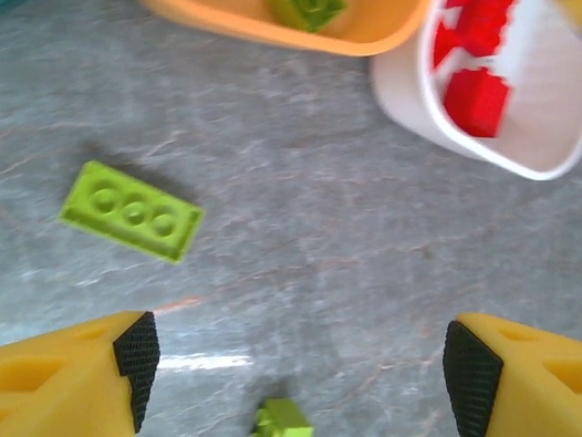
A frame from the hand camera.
Suppose two grippers wait at opposite side edges of the image. Which one, left or right, has the longer reach to the green plate at 131,210?
right

If this photo were mirrored left to right, would the green plate at 131,210 end up on the right half?
yes

